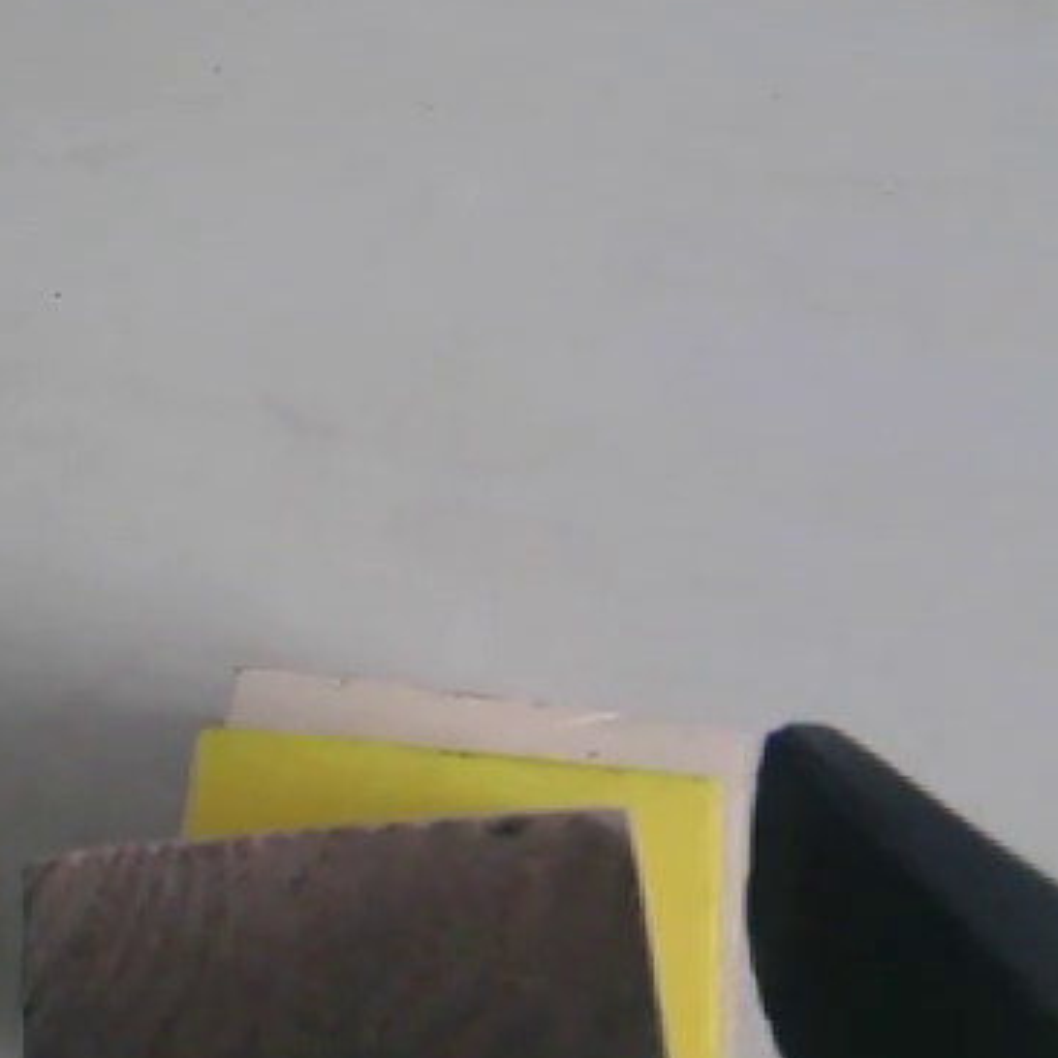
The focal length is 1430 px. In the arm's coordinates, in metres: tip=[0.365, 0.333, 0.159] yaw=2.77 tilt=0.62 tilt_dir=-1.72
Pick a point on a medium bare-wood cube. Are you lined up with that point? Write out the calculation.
Medium bare-wood cube: at (356, 1007)
Where the gripper would land if it went straight down: (353, 842)
Error right in the picture ≈ 0.001 m
Error up in the picture ≈ -0.011 m
Picture right, in the arm's axes = (cos(yaw), sin(yaw)) = (cos(2.77), sin(2.77)) = (-0.932, 0.363)
Picture up, in the arm's axes = (-sin(yaw), cos(yaw)) = (-0.363, -0.932)
Move = error right * picture right + error up * picture up = 0.001 * (-0.932, 0.363) + (-0.011) * (-0.363, -0.932) = (0.003, 0.011) m
Goal = tip + move = (0.365, 0.333) + (0.003, 0.011) = (0.368, 0.344) m
Length of the move = sqrt(0.003^2 + 0.011^2) = 0.011 m
Lined up (within 0.02 m)? 0.011 < 0.02, so yes
